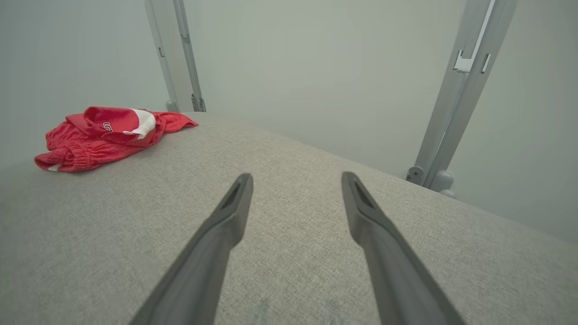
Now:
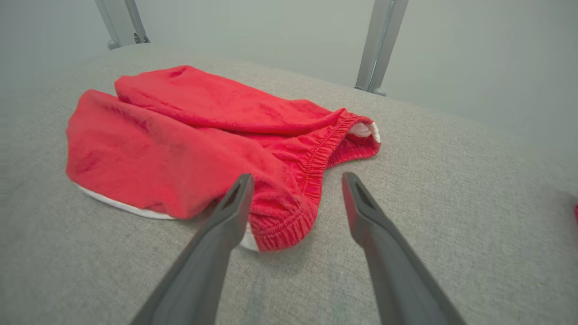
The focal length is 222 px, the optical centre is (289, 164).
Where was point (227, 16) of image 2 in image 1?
[277, 86]
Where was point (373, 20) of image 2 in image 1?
[441, 99]
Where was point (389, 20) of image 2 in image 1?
[463, 99]
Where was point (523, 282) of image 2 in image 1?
out of view
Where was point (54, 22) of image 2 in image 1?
[121, 84]
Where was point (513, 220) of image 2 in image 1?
out of view
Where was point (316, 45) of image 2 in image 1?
[370, 120]
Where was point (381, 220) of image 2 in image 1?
on the gripper
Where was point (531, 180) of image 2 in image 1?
out of view
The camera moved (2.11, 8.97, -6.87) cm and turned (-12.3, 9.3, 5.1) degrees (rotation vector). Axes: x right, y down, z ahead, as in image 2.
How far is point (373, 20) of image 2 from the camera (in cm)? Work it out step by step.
In image 1: (441, 99)
Lens distortion: small
With the camera's turn undone = (441, 99) rotated by (12.3, -9.3, -5.1) degrees = (396, 40)
Parallax in x = 396 - 373 = 23 px
Pixels from centre = 396 - 289 = 107 px
Depth = (focal length * move right - pixels from centre * move ahead) / parallax = (222 * 2.11 - 107 * (-6.87)) / 23 = (468.42 - (-735.09)) / 23 = 1203.51 / 23 = 52.3 cm
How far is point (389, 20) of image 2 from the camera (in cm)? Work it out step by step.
In image 1: (463, 99)
Lens distortion: small
With the camera's turn undone = (463, 99) rotated by (12.3, -9.3, -5.1) degrees = (416, 39)
Parallax in x = 416 - 389 = 27 px
Pixels from centre = 416 - 289 = 127 px
Depth = (focal length * move right - pixels from centre * move ahead) / parallax = (222 * 2.11 - 127 * (-6.87)) / 27 = (468.42 - (-872.49)) / 27 = 1340.91 / 27 = 49.7 cm
